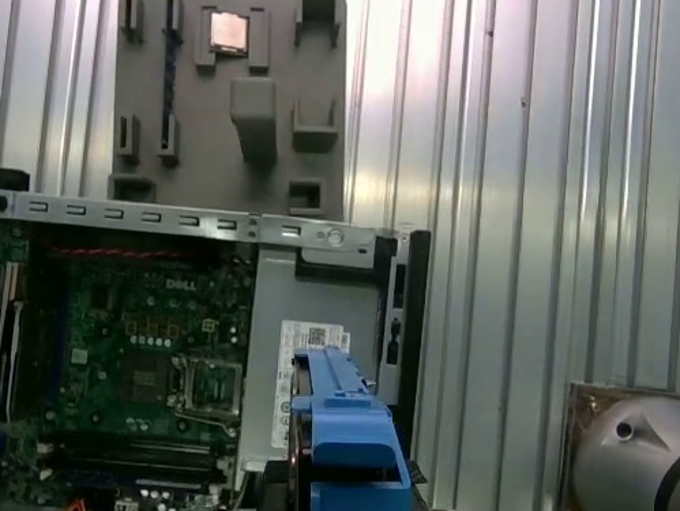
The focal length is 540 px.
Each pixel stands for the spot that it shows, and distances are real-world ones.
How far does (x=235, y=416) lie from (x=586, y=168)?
397 mm

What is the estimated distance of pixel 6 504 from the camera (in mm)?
428

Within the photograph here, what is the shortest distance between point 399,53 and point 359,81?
0.047 m

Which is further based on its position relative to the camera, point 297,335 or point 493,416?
point 493,416

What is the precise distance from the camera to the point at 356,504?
0.112 m

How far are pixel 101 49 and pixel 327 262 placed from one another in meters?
0.332

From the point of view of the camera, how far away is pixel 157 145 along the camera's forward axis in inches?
18.68

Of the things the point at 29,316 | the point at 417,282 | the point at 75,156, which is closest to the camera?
the point at 417,282

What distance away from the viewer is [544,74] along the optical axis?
0.532 meters

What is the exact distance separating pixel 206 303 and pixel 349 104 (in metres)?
0.225

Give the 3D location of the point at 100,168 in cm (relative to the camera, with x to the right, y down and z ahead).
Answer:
(-21.8, -7.9, 47.9)

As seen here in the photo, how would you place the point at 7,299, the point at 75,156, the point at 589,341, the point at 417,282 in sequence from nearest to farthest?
the point at 417,282 < the point at 7,299 < the point at 75,156 < the point at 589,341

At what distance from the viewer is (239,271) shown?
46.7 centimetres

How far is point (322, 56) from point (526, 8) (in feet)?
0.672

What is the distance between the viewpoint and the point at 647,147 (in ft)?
1.767

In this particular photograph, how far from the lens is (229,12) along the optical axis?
0.491 meters

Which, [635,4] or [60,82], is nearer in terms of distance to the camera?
[60,82]

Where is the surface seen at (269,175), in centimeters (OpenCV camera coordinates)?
(-6.4, -7.2, 48.8)

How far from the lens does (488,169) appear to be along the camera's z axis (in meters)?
0.519

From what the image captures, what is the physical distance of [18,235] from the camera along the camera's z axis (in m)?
0.447

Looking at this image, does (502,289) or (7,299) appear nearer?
(7,299)

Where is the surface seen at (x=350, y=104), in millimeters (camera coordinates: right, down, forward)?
(10, -140, 510)

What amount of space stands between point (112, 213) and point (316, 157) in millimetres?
227
